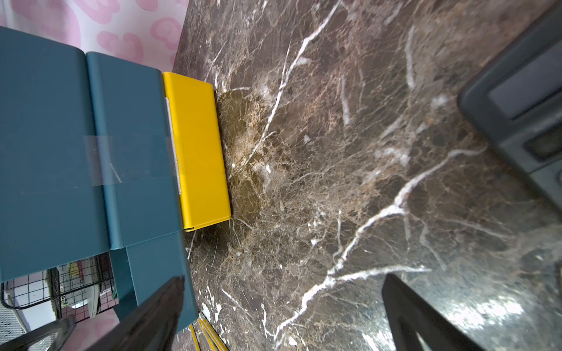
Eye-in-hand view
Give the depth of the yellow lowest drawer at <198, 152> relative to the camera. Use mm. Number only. 277
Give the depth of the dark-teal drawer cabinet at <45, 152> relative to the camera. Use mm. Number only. 176
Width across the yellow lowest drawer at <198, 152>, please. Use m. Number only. 0.068
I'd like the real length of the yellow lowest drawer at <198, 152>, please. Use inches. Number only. 8.0
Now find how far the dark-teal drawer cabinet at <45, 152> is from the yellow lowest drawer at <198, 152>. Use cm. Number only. 13.9
